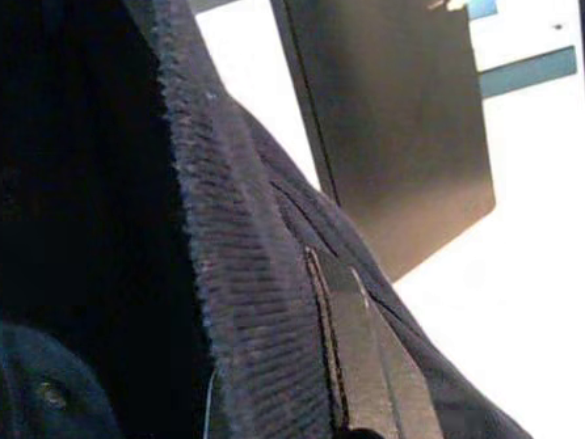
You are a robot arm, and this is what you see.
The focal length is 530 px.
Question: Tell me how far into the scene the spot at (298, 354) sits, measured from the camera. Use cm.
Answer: 7.1

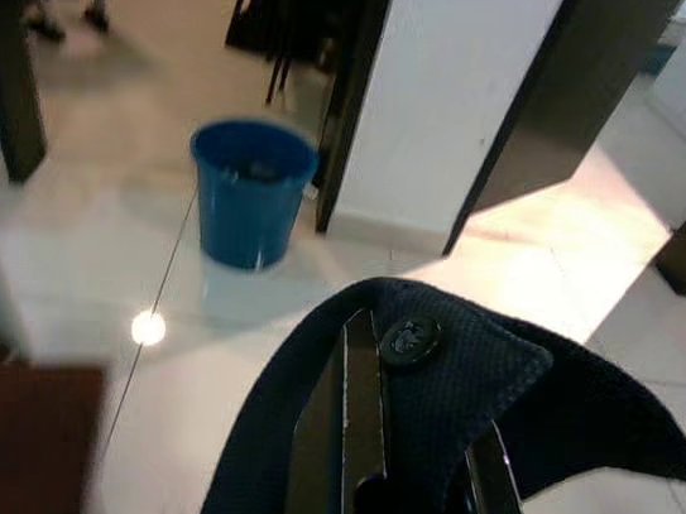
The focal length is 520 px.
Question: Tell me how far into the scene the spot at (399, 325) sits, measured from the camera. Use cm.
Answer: 8.6

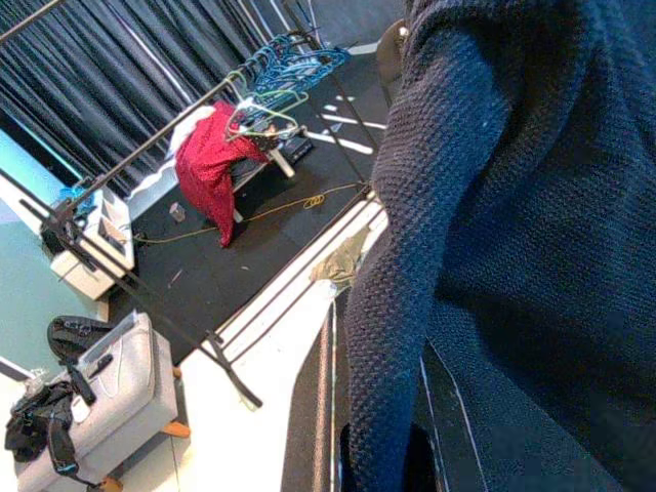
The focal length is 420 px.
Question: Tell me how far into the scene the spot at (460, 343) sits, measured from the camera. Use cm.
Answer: 9.7

